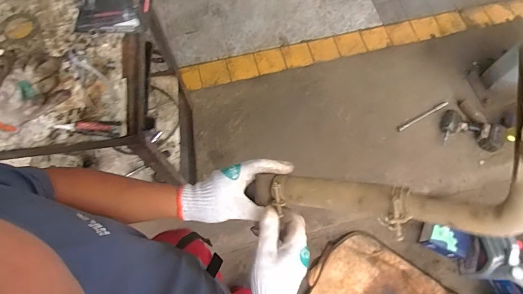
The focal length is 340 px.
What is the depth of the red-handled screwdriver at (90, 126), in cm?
78.3
